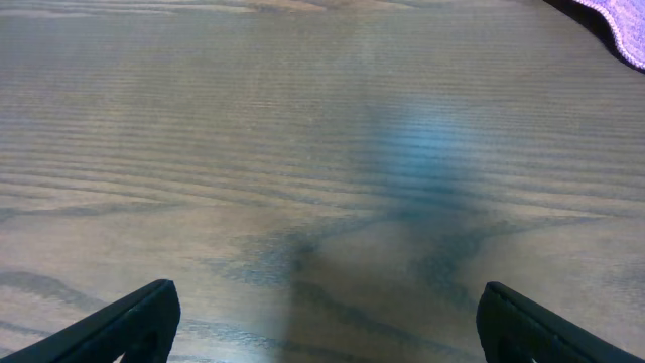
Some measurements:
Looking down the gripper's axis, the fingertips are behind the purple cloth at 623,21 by 0.195 m.
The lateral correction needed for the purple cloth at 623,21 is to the right.
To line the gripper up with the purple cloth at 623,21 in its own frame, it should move 0.219 m to the right and 0.073 m up.
